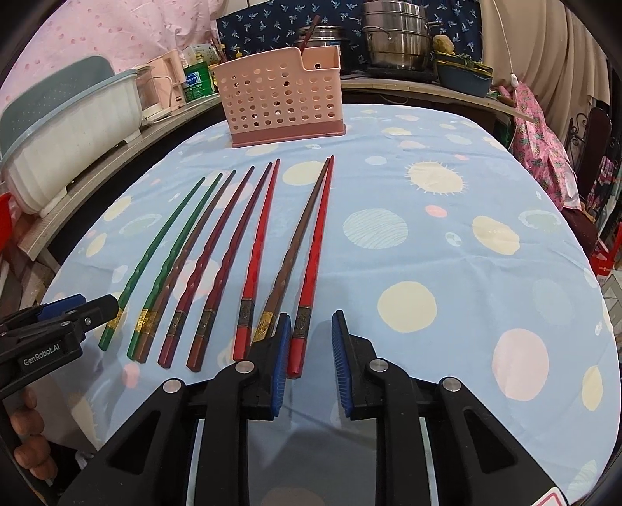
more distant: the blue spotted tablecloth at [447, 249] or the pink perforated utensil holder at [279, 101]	the pink perforated utensil holder
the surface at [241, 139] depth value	342 mm
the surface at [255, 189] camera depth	234 mm
